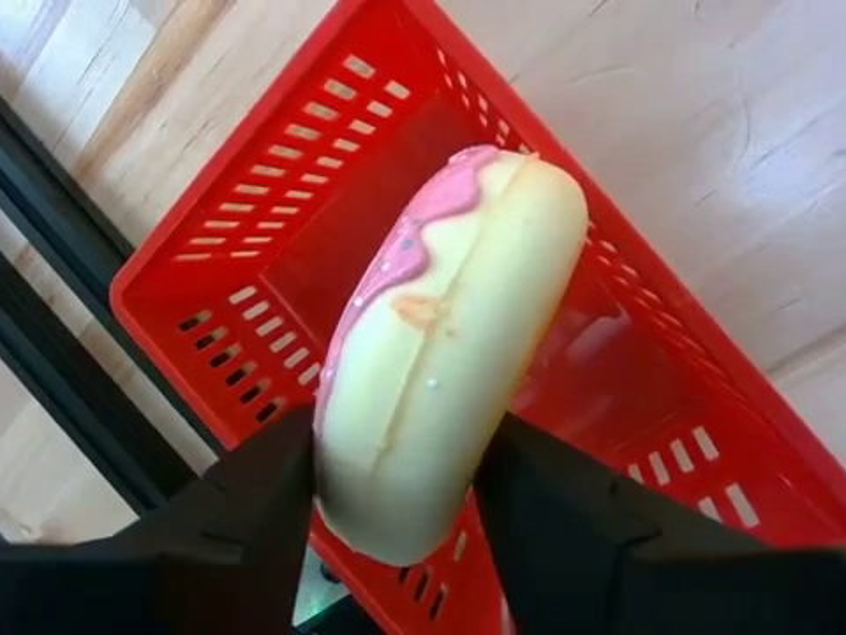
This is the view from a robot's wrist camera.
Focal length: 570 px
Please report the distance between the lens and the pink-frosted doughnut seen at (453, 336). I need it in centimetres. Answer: 7.8 centimetres from the camera.
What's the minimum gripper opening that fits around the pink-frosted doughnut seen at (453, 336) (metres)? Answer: Looks like 0.027 metres.
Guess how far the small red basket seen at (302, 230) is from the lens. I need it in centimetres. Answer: It's roughly 19.2 centimetres from the lens.
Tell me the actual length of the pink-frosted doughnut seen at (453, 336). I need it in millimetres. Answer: around 65 millimetres
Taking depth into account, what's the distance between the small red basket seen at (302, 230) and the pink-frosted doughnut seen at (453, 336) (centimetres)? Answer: 12.2 centimetres or so.
